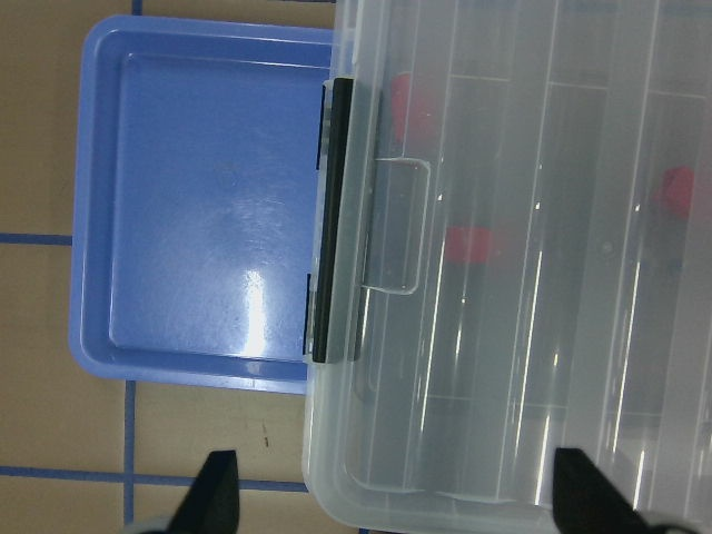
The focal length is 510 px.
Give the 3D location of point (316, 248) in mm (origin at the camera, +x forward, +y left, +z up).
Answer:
(333, 29, 12)

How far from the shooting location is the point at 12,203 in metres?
0.502

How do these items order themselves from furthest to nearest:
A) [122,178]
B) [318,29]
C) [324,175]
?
[122,178] → [318,29] → [324,175]

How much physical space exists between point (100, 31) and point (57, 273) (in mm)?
232

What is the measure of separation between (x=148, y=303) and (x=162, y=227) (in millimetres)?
76

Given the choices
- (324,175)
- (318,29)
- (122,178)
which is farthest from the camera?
(122,178)

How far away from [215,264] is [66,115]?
0.668 ft

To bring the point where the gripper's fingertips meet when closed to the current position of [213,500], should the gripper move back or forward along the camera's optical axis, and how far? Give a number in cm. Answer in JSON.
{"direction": "back", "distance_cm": 4.1}

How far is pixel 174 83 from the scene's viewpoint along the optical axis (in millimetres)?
492

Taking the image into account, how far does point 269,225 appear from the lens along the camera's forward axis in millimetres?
498

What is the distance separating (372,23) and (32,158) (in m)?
0.373

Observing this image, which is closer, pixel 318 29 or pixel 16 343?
pixel 318 29

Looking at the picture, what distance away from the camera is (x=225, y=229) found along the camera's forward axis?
1.637 ft

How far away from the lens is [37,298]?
50.6cm

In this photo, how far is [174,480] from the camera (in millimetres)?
514

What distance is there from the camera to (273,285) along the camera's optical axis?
501 mm

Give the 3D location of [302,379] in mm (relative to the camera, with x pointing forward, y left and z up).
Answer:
(488, 56, -108)

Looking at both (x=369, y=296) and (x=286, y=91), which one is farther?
(x=286, y=91)

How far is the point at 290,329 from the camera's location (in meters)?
0.503

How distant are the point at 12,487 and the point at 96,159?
34.3cm

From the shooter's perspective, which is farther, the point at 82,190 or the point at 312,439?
the point at 82,190

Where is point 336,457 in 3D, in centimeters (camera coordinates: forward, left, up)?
(34.1, 1.6, -12.7)

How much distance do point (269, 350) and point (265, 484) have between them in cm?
13.4

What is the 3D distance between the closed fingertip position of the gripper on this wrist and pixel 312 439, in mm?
189

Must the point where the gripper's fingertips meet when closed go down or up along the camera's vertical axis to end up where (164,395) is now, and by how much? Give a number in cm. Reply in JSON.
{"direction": "down", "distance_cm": 6.9}

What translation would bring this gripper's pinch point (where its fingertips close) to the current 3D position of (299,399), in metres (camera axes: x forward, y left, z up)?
(0.345, 0.072, -0.073)

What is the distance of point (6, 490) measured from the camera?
20.38 inches
